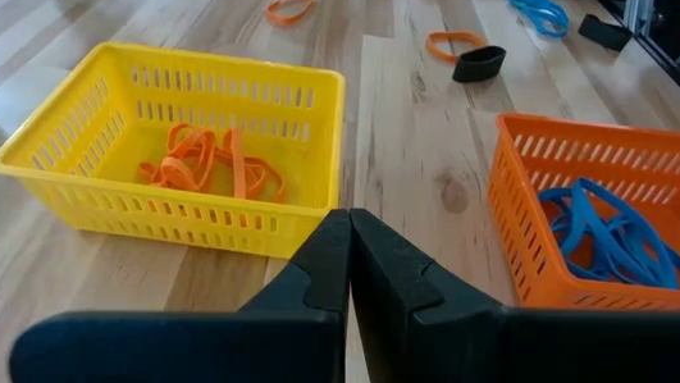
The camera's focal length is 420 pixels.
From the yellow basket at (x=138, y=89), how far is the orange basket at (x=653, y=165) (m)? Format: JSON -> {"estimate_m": 0.327}
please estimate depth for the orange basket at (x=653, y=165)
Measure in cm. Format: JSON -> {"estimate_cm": 25.4}
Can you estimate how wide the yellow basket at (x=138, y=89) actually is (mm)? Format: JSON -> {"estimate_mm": 150}
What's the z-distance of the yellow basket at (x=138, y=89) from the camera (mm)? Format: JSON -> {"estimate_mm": 266}
